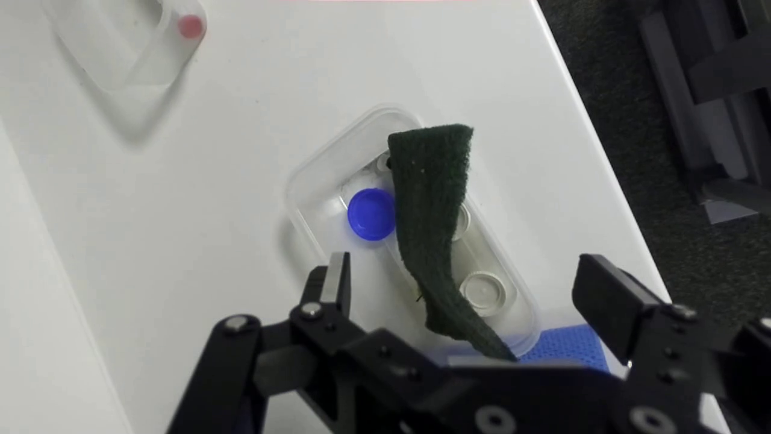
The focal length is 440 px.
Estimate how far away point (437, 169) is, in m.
0.221
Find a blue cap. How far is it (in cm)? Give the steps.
Pixel: (370, 205)
Endpoints: (371, 188), (371, 240)
Span in the image = 240 − 188 = 52 px
Physical span ≈ 4.0 cm
Depth = focal length × physical span / span in the image = 440 × 4.0 / 52 = 33.8 cm
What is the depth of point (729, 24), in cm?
86.9
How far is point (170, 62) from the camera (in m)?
0.392
